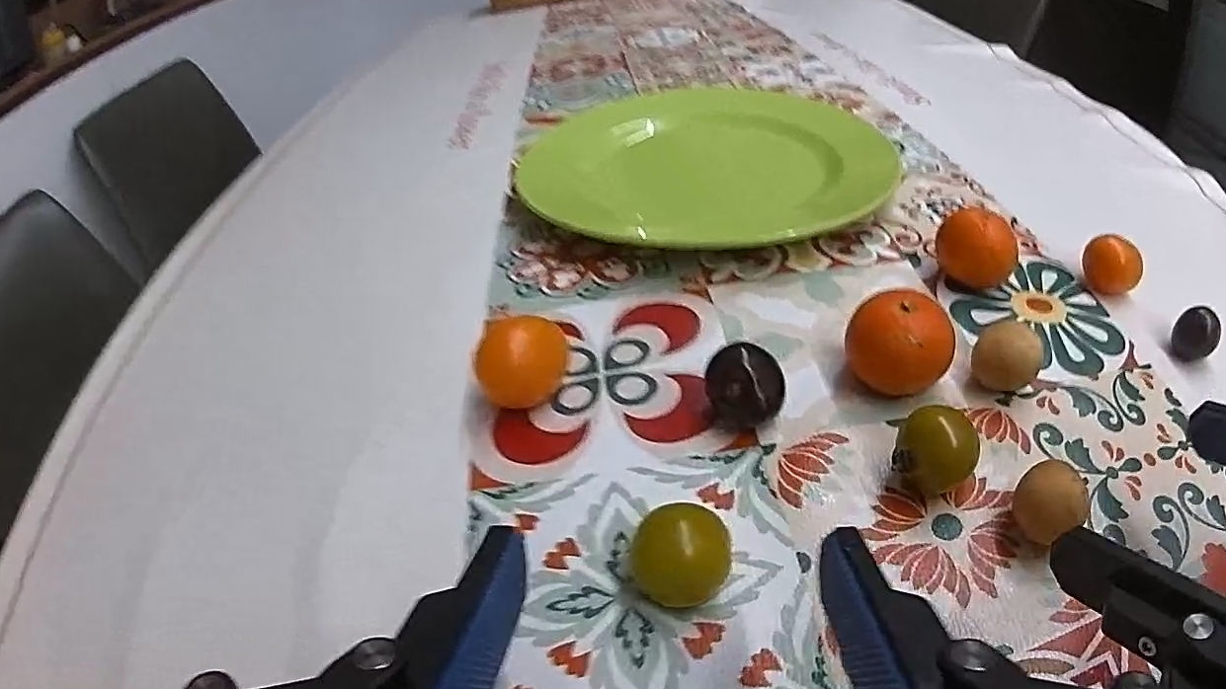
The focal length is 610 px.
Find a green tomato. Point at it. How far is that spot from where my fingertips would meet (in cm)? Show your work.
Where the fingertips would meet: at (670, 541), depth: about 13.1 cm
Green tomato: at (681, 551), depth: about 15.2 cm
Ahead = object depth - fingertip depth = 15.2 - 13.1 = 2.1 cm
Right of the fingertips: about 0.3 cm
Down from the fingertips: about 0.8 cm
Total distance = sqrt(ahead^2 + right^2 + down^2) = sqrt(2.1^2 + 0.3^2 + 0.8^2) = 2.3 cm
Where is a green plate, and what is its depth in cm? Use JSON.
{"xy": [670, 168], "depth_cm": 34.3}
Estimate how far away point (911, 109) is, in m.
0.429
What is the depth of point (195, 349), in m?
0.268
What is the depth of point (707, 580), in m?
0.153
